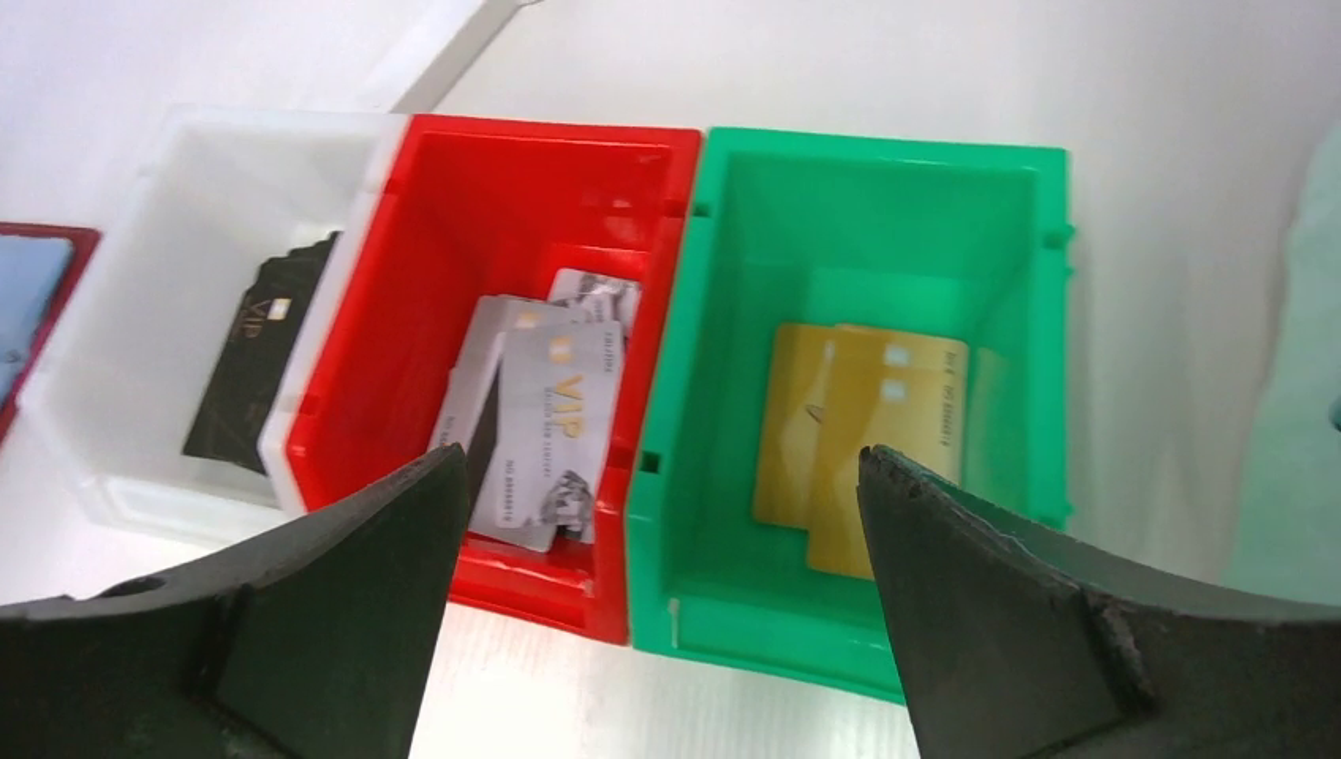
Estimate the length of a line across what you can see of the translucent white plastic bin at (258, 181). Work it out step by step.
True size ≈ 18.3 cm
Opposite edges: (141, 528), (252, 111)
Apparent size = √((252 - 141)² + (528 - 111)²) = 432 px
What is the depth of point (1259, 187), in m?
0.284
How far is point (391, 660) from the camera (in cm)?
10.8
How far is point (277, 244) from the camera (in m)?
0.349
